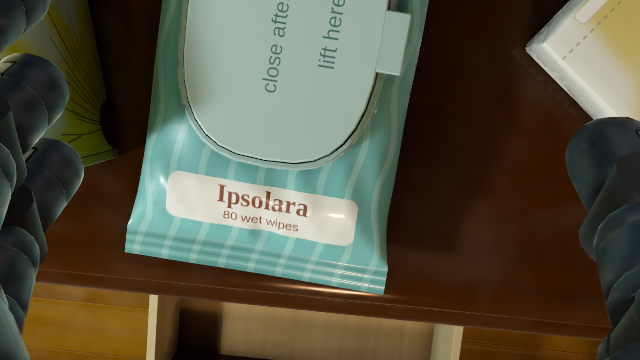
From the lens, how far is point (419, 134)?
0.850 feet

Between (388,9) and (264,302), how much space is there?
15.4 centimetres

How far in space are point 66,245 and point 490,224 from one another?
19.8 cm

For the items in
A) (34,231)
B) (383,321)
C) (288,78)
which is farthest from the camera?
(383,321)

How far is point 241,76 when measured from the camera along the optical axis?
0.209 m

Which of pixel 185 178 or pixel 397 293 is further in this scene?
pixel 397 293

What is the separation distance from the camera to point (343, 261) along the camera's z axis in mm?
246

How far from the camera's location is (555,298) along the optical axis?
10.59 inches

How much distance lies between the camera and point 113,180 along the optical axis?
0.266 m

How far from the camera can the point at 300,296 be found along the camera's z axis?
0.923 feet

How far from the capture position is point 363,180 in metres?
0.224

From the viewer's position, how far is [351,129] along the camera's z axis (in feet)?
0.693

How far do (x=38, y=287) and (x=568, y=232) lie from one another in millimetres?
944

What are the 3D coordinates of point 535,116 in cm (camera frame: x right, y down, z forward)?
(9.6, -2.8, 25.7)

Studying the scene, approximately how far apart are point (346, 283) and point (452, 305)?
0.058m

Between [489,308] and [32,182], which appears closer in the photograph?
[32,182]

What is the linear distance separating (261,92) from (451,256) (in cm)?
12.1

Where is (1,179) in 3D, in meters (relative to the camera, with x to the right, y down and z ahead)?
(-0.056, 0.000, 0.102)

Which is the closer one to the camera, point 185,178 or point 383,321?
point 185,178

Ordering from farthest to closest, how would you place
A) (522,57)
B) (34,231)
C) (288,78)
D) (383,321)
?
(383,321), (522,57), (288,78), (34,231)

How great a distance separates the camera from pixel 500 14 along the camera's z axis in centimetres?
25.0

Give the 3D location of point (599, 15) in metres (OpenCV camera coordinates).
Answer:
(0.110, -0.065, 0.227)

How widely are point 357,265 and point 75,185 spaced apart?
13.4 cm
